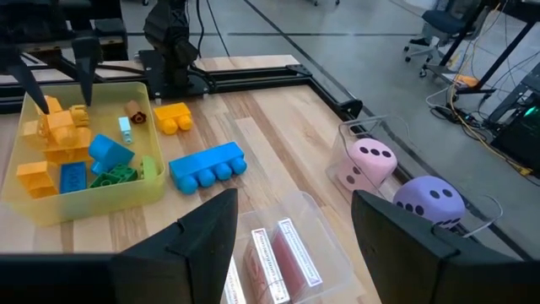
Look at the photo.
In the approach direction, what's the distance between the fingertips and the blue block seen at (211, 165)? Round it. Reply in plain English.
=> About 34cm along the axis.
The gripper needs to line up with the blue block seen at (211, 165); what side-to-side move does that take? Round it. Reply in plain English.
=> Roughly 11cm left for the blue block seen at (211, 165).
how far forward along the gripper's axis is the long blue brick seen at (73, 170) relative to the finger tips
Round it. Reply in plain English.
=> Roughly 29cm ahead of the tips.
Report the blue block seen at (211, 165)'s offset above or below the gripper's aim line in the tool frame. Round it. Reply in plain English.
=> The gripper's vertical error to the blue block seen at (211, 165), expressed in its own frame, is 13cm down.
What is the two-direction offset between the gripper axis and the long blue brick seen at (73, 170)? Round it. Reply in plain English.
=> In gripper coordinates, pointing the fingers straight at the long blue brick seen at (73, 170) calls for a shift of 32cm left and 12cm down.
